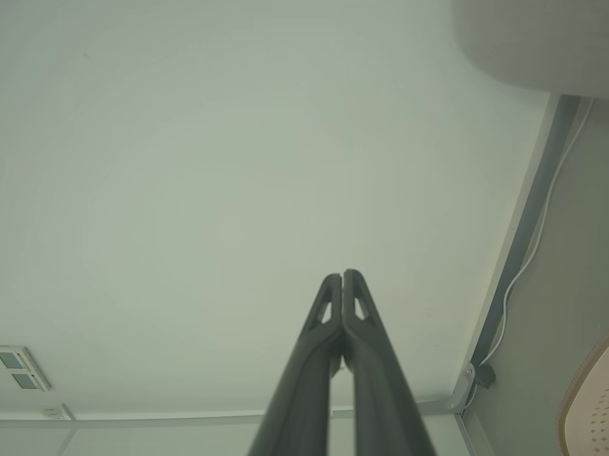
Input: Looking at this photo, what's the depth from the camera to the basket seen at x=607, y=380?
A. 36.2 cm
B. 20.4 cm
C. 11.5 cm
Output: A. 36.2 cm
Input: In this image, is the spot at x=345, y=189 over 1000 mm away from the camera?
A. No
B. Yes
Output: A. No
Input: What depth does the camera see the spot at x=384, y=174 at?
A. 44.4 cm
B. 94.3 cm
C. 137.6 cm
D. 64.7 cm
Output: D. 64.7 cm
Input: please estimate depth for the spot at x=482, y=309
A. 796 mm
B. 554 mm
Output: A. 796 mm
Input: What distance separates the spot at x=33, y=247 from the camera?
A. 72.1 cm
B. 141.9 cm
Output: A. 72.1 cm
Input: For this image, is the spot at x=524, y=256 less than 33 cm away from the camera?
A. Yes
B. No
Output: B. No
